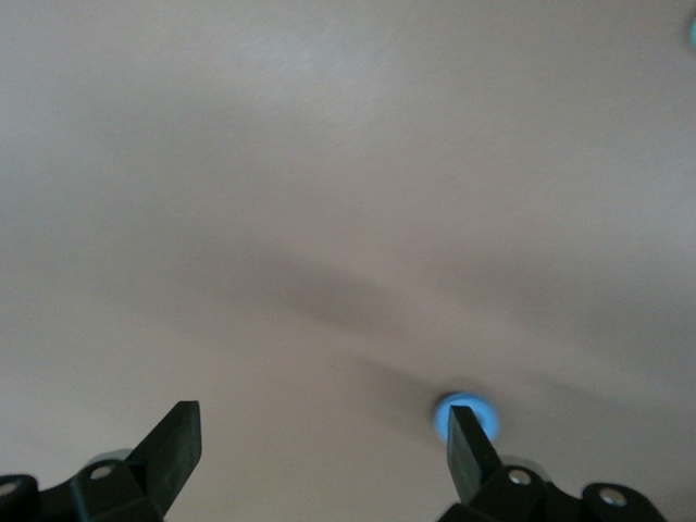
Quick one: the spot at pixel x=397, y=281 or the spot at pixel x=83, y=459, which is farther out from the camera? Answer: The spot at pixel x=83, y=459.
Does the camera see the spot at pixel x=432, y=181 at a greater distance than the spot at pixel x=124, y=444? Answer: No.
Which is further into the scene, the spot at pixel x=173, y=124 or the spot at pixel x=544, y=96? Answer: The spot at pixel x=173, y=124.
